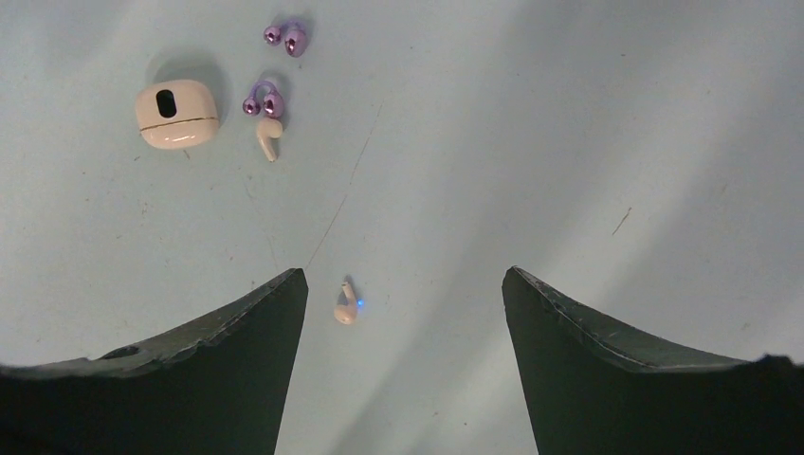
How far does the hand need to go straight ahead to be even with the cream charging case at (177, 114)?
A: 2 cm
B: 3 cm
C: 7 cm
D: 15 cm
D
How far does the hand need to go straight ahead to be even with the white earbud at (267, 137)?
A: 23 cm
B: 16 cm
B
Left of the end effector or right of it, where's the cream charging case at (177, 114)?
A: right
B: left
B
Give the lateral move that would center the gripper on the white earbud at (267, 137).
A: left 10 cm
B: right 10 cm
A
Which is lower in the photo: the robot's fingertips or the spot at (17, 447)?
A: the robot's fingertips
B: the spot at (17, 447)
B
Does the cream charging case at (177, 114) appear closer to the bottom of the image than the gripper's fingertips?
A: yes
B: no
B
